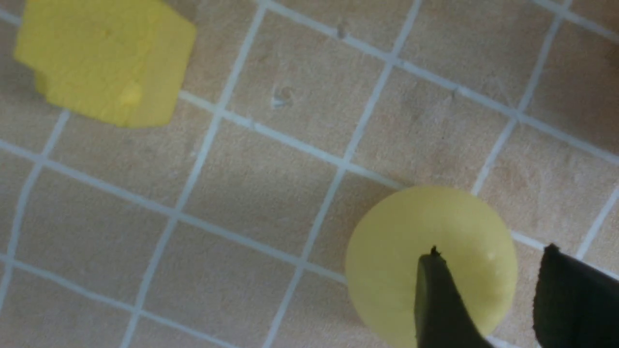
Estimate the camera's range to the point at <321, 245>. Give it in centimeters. 16
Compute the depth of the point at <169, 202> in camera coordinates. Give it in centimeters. 16
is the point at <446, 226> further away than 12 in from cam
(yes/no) No
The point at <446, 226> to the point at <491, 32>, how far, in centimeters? 8
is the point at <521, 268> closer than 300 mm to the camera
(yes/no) Yes
